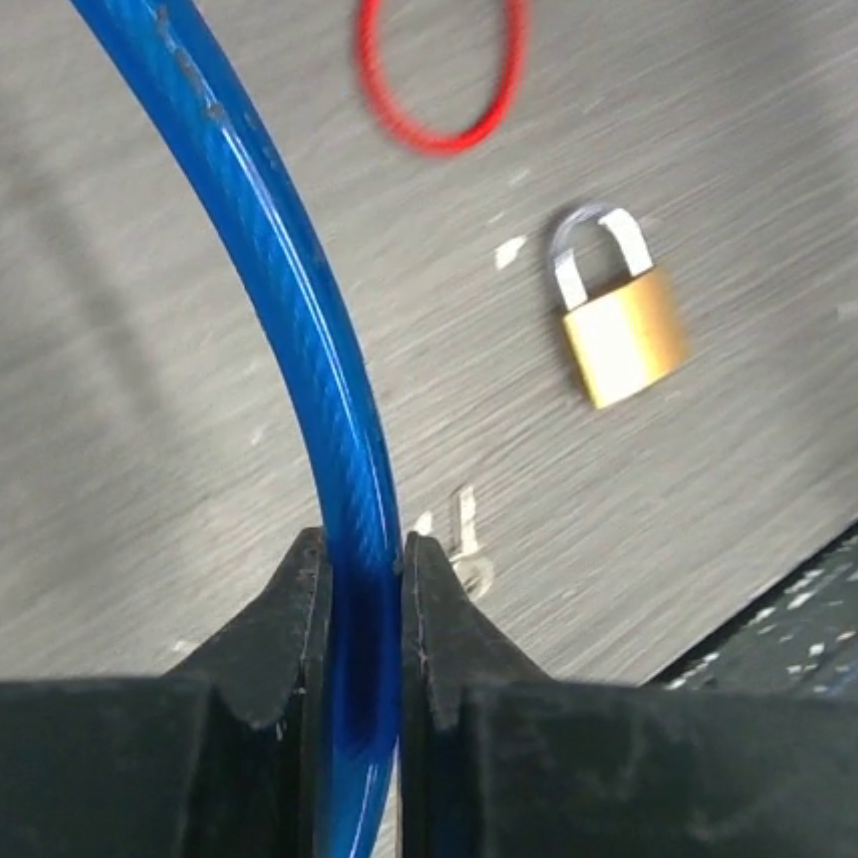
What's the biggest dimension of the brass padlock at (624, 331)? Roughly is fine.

~7 centimetres.

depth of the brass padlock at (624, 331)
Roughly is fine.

~29 centimetres.

